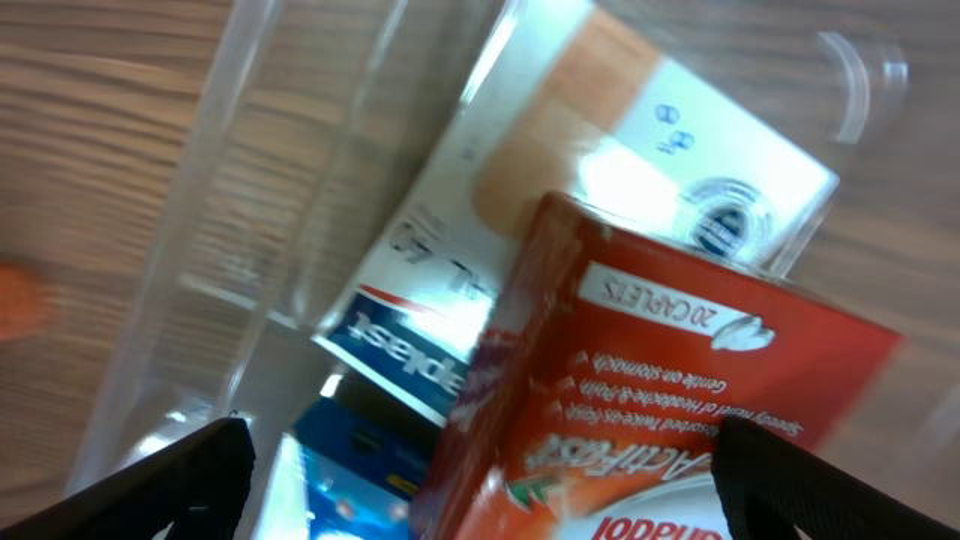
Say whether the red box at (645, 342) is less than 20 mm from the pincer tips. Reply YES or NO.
NO
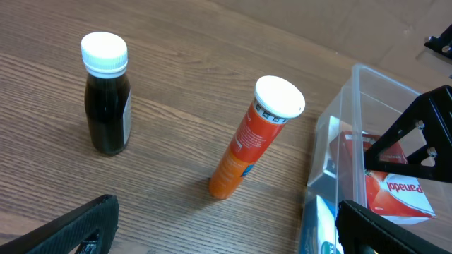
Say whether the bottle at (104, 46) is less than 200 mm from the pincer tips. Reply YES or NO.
YES
